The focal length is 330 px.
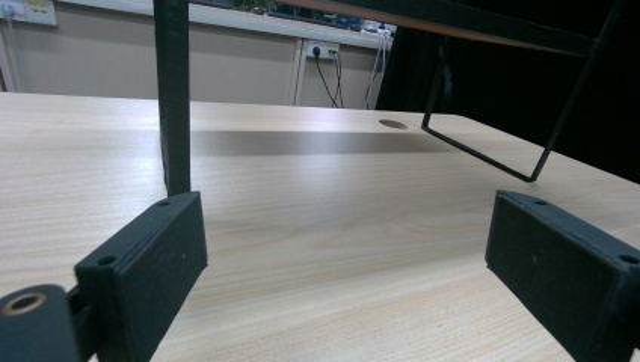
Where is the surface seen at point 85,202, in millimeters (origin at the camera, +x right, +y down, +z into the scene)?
(-187, 16, 260)

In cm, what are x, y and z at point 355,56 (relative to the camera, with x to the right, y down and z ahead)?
(18.7, -65.5, 170.5)

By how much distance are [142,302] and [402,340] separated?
0.15 meters

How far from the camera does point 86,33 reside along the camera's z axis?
3.859 ft

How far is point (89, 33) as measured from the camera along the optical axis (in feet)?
3.87

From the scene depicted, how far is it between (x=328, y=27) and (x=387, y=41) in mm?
316

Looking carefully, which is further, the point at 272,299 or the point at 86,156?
the point at 86,156

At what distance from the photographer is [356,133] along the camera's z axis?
533 mm

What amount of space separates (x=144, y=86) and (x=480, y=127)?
4.150 feet

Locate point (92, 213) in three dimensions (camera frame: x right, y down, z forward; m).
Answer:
(-0.174, 0.024, 0.250)

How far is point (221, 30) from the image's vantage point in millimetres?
1361

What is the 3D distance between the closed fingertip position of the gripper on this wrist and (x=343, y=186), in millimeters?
235

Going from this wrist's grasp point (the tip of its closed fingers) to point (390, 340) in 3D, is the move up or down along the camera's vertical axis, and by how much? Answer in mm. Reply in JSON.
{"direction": "down", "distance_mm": 78}

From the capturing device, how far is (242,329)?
170 mm

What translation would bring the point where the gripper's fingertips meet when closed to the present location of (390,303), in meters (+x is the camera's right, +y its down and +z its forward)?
(0.034, 0.067, 0.088)

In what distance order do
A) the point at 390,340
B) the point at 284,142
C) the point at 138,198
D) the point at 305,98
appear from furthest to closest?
1. the point at 305,98
2. the point at 284,142
3. the point at 138,198
4. the point at 390,340

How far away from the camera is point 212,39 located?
4.470 ft

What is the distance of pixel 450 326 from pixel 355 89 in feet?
5.65

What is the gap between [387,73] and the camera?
1.61 metres

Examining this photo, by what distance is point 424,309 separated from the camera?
0.20m

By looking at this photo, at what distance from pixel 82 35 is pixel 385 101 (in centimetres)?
127.1

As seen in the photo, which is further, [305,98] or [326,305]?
[305,98]

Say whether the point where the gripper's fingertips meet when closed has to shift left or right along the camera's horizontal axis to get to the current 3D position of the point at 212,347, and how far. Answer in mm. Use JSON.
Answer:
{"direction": "left", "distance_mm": 62}

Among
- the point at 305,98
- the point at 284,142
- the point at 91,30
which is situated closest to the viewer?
the point at 284,142

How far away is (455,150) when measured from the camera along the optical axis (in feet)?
1.76

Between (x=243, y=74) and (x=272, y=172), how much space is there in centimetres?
126.5
